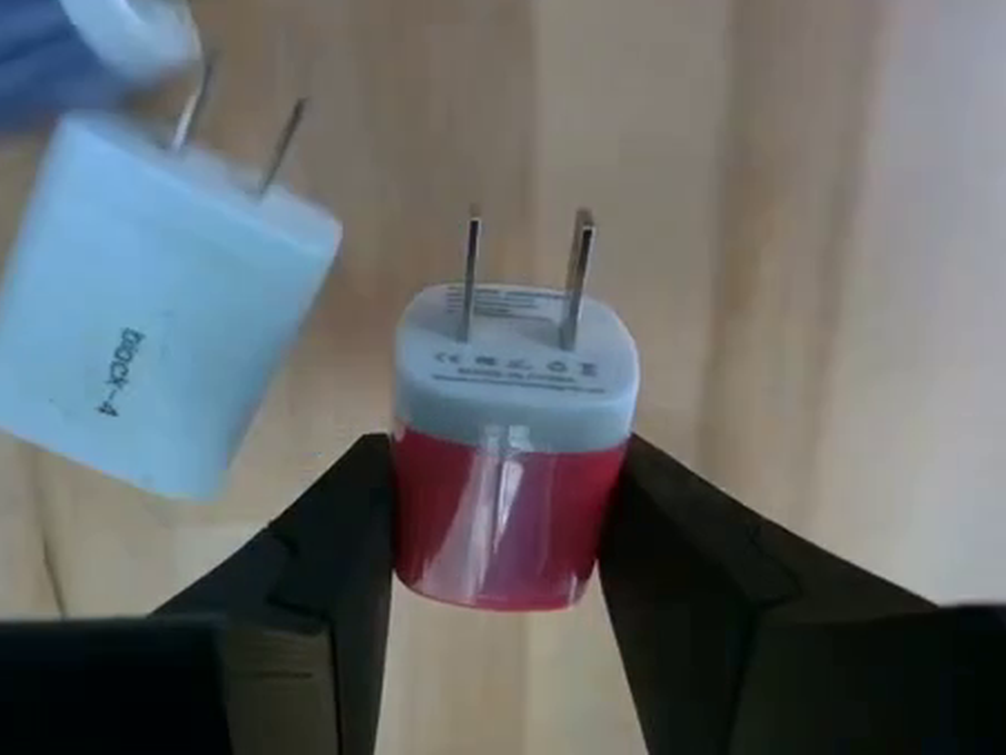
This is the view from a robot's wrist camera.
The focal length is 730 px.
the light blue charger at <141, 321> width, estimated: 4 centimeters
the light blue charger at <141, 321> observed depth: 10 centimeters
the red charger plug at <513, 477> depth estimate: 8 centimeters
